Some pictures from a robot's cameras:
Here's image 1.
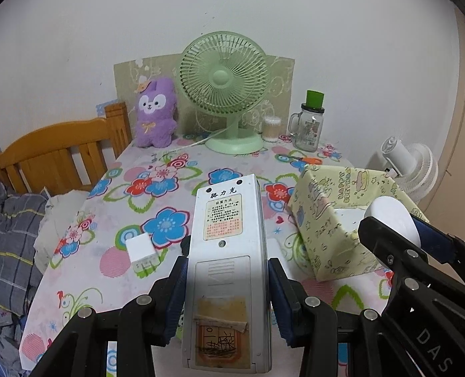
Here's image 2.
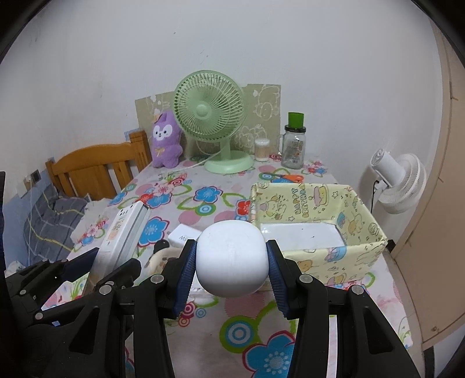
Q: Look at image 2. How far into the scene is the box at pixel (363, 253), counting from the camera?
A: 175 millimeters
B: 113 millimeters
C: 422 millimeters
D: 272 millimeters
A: A: 175 millimeters
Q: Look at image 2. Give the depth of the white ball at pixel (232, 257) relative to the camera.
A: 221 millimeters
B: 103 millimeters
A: B: 103 millimeters
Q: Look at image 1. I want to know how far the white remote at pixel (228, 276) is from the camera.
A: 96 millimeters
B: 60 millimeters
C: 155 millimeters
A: A: 96 millimeters
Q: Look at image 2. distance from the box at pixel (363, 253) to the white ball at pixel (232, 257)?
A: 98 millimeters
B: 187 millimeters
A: B: 187 millimeters
